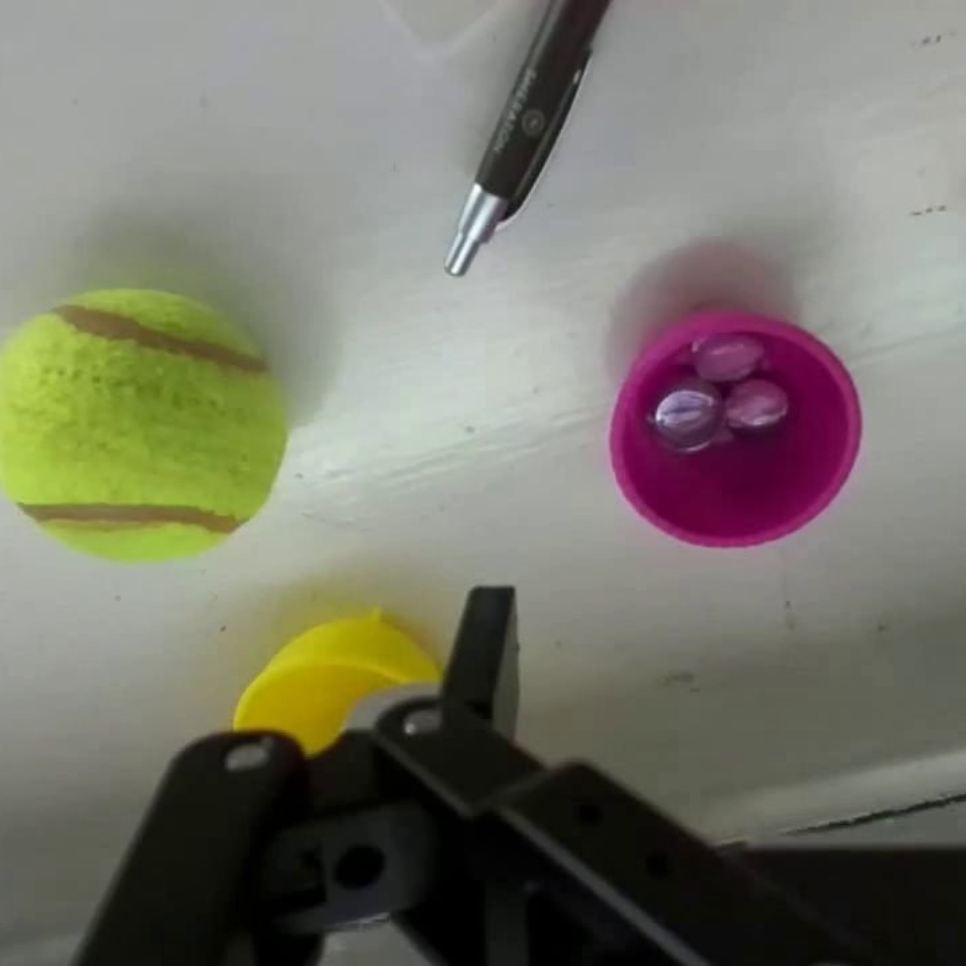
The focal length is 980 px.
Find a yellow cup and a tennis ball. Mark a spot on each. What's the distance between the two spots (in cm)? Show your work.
Yellow cup: pixel (352, 659), depth ≈ 26.3 cm
Tennis ball: pixel (137, 424), depth ≈ 20.1 cm
Difference in the image plane ≈ 6.5 cm
Depth difference = 26.3 - 20.1 = 6.2 cm
Distance = sqrt(difference in the image plane^2 + depth difference^2) = sqrt(6.5^2 + 6.2^2) = 9.0 cm
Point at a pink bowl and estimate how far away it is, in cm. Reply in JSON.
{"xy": [738, 494], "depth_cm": 25.2}
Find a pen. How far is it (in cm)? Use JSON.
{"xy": [542, 95], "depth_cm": 21.8}
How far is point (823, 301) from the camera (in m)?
0.25
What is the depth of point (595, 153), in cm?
23.3
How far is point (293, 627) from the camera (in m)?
0.30
